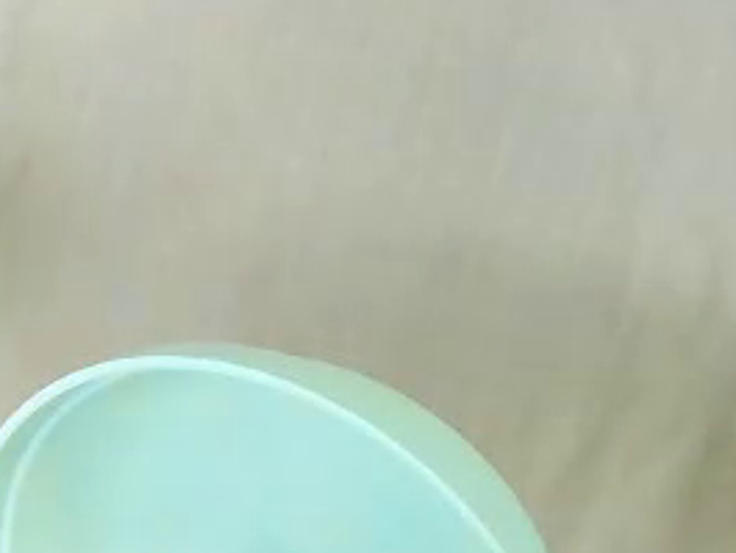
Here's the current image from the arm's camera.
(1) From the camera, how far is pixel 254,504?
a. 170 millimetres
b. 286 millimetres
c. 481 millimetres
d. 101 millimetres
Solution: a.
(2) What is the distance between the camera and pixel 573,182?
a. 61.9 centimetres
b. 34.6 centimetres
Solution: b.
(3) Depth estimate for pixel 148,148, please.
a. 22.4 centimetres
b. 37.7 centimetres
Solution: b.
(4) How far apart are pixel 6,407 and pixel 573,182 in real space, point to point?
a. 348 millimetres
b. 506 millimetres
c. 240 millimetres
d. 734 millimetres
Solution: c.
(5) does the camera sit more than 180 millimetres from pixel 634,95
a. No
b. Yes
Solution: b.
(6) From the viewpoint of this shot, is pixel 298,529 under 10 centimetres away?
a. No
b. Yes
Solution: a.
